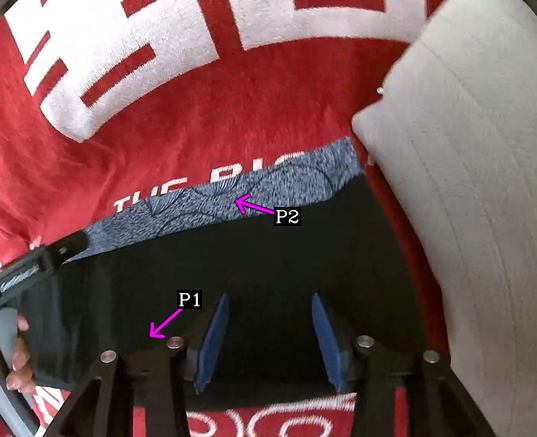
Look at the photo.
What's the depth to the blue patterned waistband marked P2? 164 mm
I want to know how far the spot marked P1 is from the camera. 136 mm
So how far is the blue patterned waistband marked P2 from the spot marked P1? 117 mm
